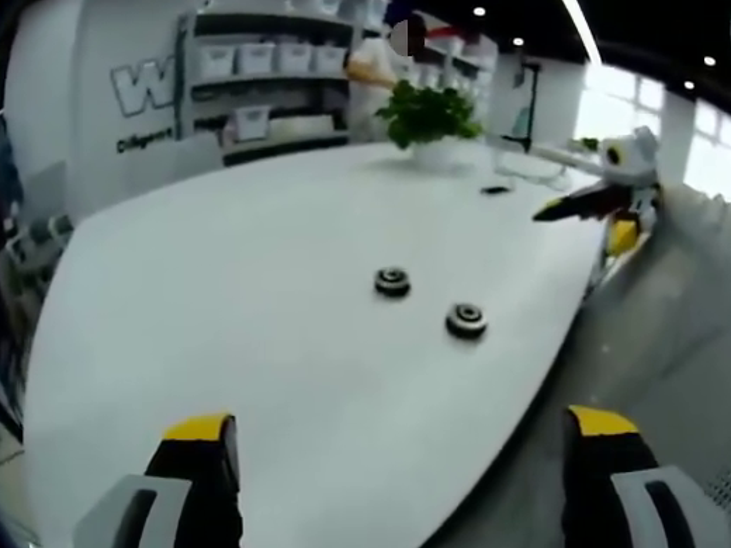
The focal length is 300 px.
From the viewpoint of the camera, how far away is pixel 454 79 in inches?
128.31

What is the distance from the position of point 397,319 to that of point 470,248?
0.219 metres

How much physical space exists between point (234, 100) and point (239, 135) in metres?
0.530

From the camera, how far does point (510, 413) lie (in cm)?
21.0

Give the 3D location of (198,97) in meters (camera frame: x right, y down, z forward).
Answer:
(-1.491, -1.513, 1.967)

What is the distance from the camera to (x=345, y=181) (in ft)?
2.586

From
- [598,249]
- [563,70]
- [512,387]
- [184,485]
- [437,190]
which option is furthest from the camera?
[563,70]

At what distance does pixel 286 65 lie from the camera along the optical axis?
1.848 m

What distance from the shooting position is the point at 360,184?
763mm

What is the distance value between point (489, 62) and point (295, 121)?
337.4 cm

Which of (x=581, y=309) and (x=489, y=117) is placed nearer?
(x=581, y=309)

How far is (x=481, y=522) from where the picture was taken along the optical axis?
0.442 feet

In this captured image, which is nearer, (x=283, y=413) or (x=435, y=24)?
(x=283, y=413)

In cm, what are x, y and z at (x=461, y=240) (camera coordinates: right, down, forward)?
(16.1, -5.6, 48.2)

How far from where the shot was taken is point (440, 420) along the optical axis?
8.32 inches

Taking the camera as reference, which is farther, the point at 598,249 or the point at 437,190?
the point at 437,190

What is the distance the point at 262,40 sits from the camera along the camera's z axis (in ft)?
6.503

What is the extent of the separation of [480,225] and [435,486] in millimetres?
484

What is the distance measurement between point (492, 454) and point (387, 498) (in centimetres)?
8.6

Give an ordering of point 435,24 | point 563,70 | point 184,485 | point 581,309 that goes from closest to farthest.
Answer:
1. point 184,485
2. point 581,309
3. point 435,24
4. point 563,70

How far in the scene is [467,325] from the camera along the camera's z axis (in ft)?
0.927

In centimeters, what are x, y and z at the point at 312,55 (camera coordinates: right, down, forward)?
(-47.9, -177.2, 193.5)

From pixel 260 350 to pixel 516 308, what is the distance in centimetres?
29.5
